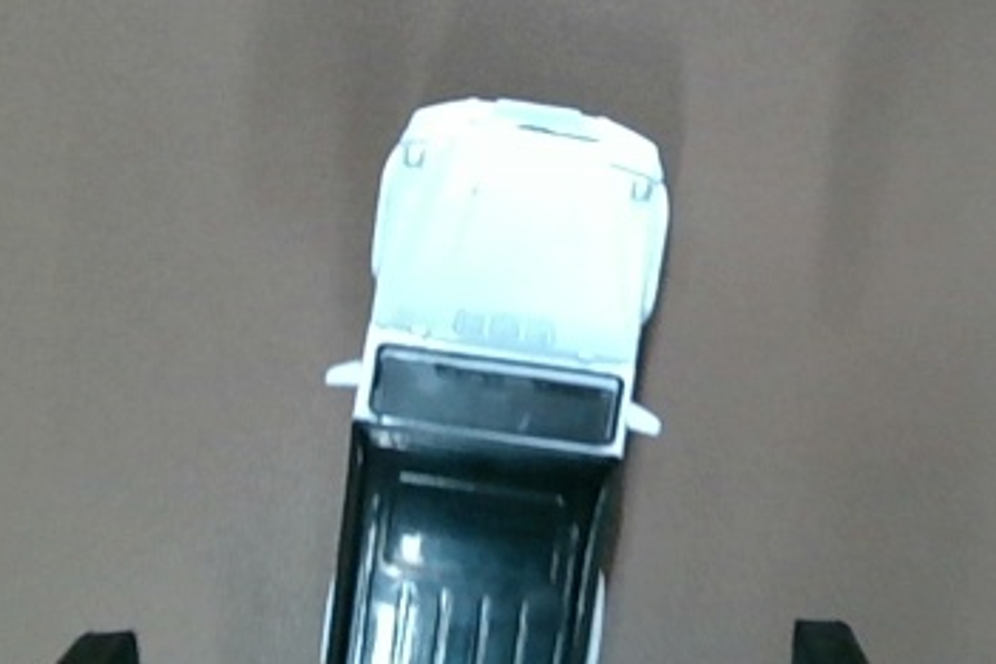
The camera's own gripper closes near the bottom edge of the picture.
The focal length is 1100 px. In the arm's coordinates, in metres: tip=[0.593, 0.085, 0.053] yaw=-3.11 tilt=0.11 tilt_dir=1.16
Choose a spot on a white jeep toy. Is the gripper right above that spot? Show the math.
White jeep toy: pixel (506, 478)
Going straight down, the gripper lands at: (483, 598)
Error right in the picture ≈ 0.005 m
Error up in the picture ≈ 0.020 m
Picture right, in the arm's axes = (cos(yaw), sin(yaw)) = (cos(-3.11), sin(-3.11)) = (-1.000, -0.032)
Picture up, in the arm's axes = (-sin(yaw), cos(yaw)) = (0.032, -1.000)
Move = error right × picture right + error up × picture up = 0.005 × (-1.000, -0.032) + 0.020 × (0.032, -1.000) = (-0.004, -0.020) m
New position = tip + move = (0.593, 0.085) + (-0.004, -0.020) = (0.589, 0.065) m
Length of the move = √((-0.004)² + (-0.020)²) = 0.02040 m
Lined up (within 0.02 m)? 0.02040 ≥ 0.02, so no
